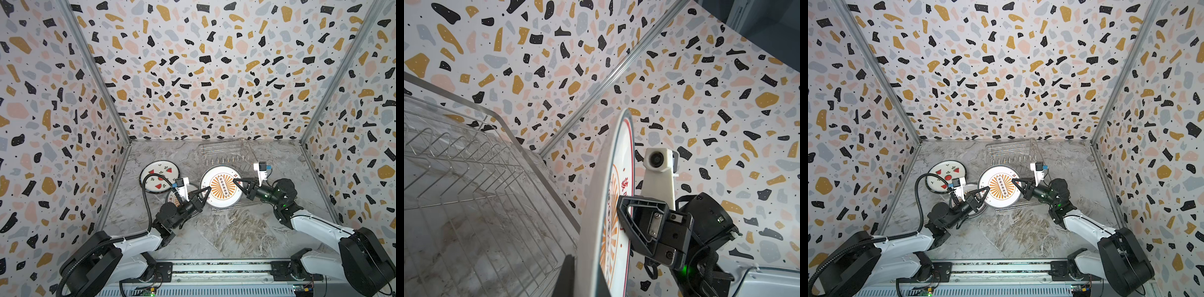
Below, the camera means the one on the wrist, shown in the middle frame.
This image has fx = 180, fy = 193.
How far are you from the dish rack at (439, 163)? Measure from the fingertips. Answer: 0.403 meters
